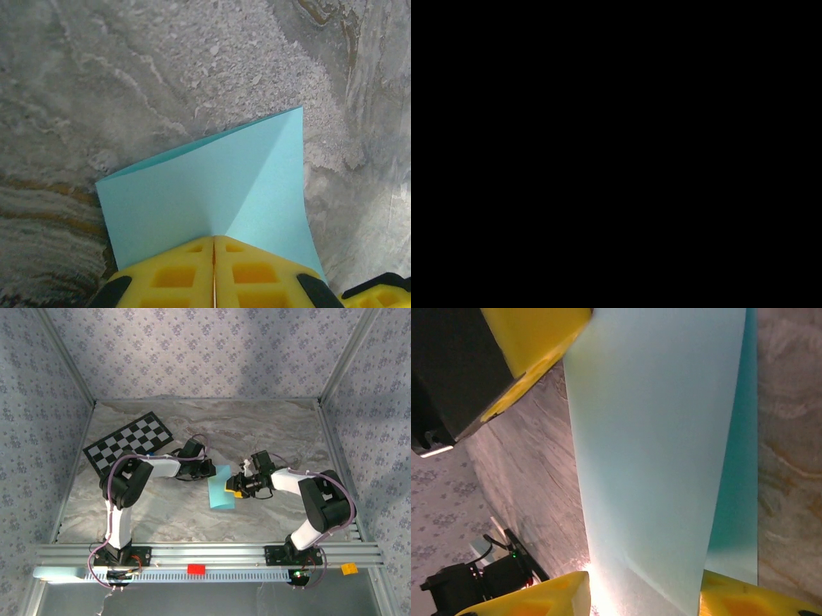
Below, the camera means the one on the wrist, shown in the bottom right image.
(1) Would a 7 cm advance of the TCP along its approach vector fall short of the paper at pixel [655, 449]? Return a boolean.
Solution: False
